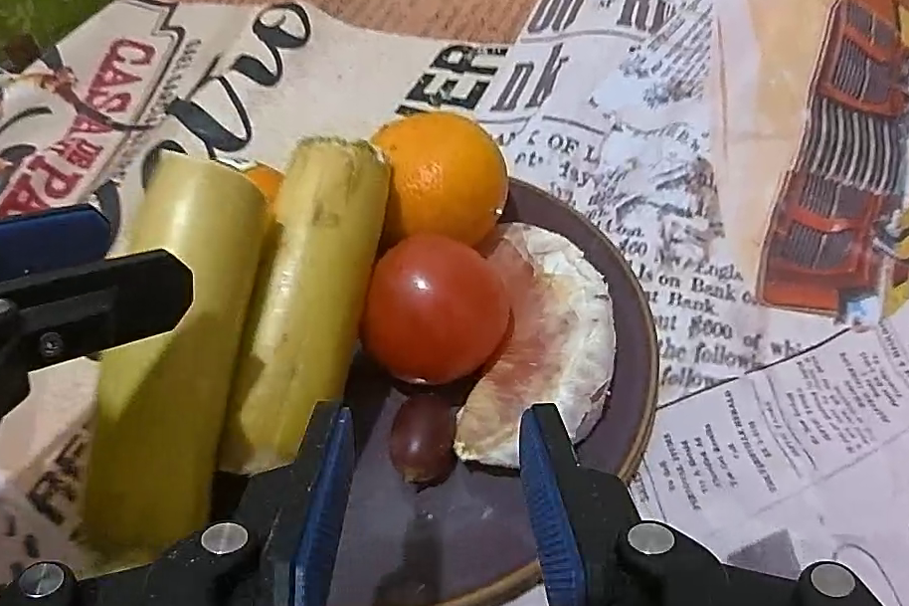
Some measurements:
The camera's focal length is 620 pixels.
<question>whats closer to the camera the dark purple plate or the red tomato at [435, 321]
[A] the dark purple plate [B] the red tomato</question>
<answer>A</answer>
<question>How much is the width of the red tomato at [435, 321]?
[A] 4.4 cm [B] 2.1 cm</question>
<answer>A</answer>
